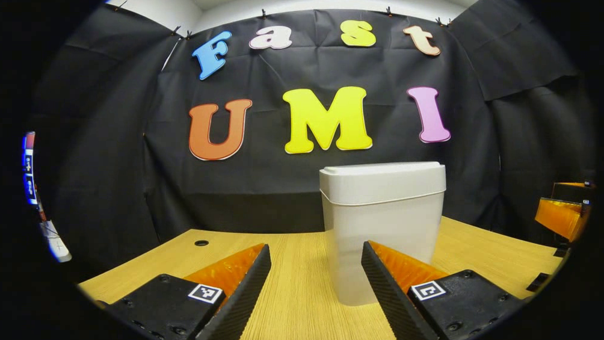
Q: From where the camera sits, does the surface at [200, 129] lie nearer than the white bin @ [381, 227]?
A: no
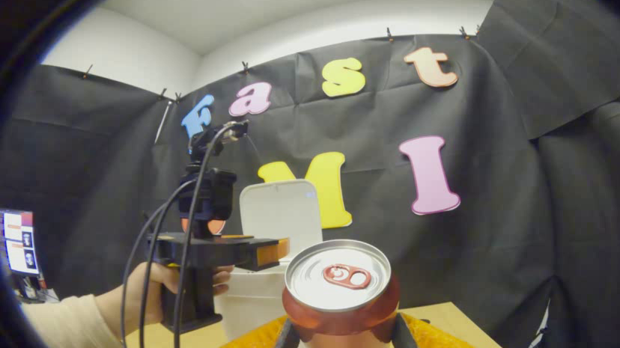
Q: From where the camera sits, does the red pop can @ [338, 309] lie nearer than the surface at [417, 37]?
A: yes
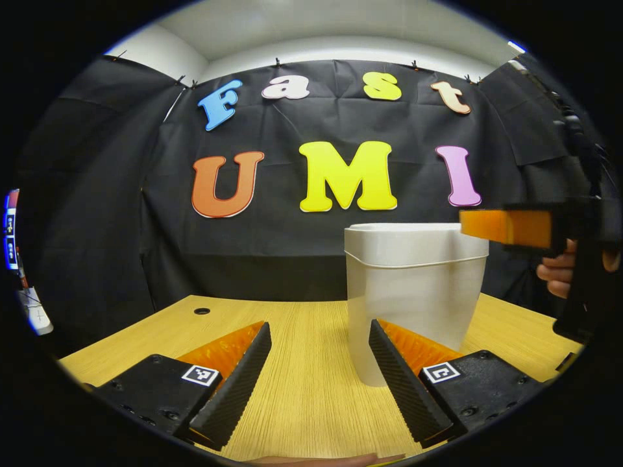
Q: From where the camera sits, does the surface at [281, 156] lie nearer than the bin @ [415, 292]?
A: no
